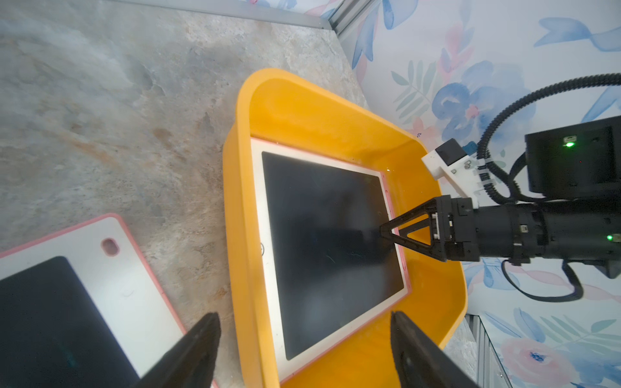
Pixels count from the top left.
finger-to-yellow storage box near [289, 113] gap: 0.167 meters
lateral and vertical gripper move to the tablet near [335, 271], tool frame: 0.033 meters to the right, then 0.091 meters down
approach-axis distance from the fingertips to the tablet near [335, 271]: 0.121 meters
